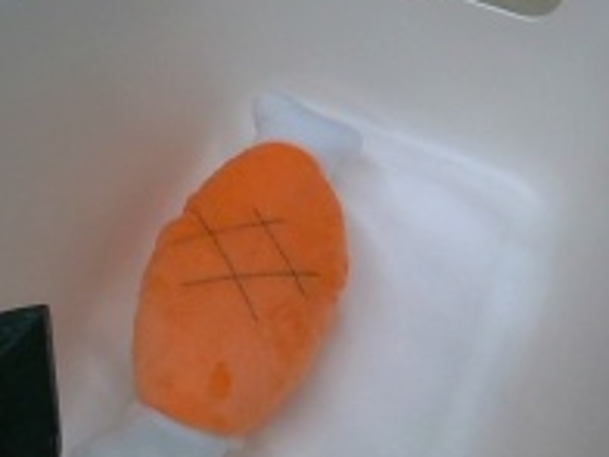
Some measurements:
Query: Relative to the camera, is the surface at <579, 203> farther off than the surface at <237, 368>?
Result: yes
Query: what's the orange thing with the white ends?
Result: it looks like a plush toy shaped like a piece of meat on a bone.
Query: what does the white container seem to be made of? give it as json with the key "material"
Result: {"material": "plastic"}
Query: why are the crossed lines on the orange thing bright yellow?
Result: they aren't bright yellow, the crossed lines are dark.
Query: How far is the toy @ <247, 287> to the surface at <579, 203> (mm)?
Result: 162
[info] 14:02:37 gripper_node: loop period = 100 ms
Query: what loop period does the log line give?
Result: 100 ms
